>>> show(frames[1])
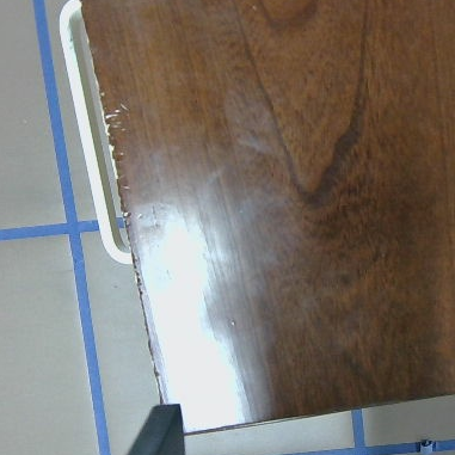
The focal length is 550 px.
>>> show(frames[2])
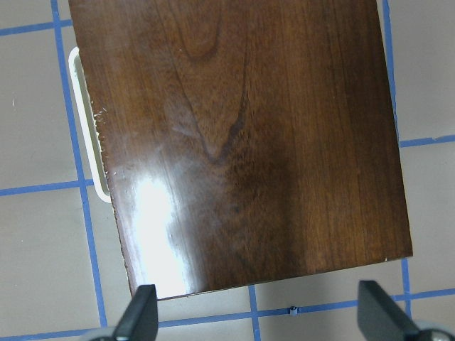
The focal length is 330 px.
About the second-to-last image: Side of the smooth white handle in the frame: left.
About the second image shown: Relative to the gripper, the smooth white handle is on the left.
